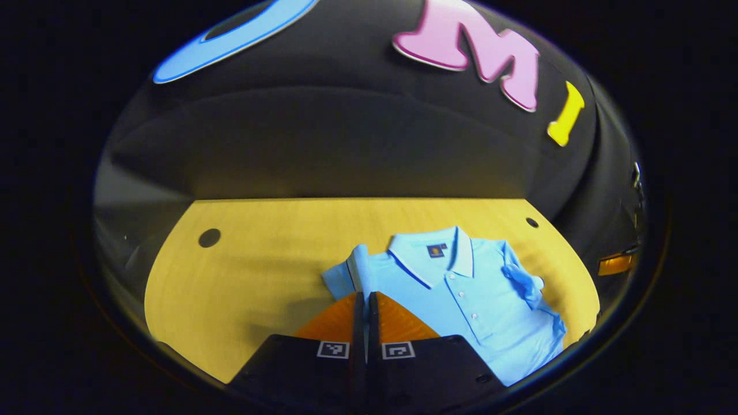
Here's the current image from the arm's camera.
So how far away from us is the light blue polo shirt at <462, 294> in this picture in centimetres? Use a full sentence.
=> In camera coordinates, the light blue polo shirt at <462, 294> has a depth of 22.9 centimeters.
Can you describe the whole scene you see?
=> A light blue polo shirt lies on a light wooden table, with your gripper's dark jaws and orange fingertips in front of it. Behind the table is a dark covering with large colourful letters on it, including a pink M. The view is rounded by a wide fisheye lens with black around the edges.
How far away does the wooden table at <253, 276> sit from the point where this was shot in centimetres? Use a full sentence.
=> Along the camera's viewing axis, the wooden table at <253, 276> is 21.0 centimeters out.
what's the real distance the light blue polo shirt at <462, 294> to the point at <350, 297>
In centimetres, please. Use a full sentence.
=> The distance of the light blue polo shirt at <462, 294> from the point at <350, 297> is about 19.4 centimeters.
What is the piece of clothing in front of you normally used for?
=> It is worn on the upper body as a casual, short-sleeved top.
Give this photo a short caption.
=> Polo shirt on a wooden table
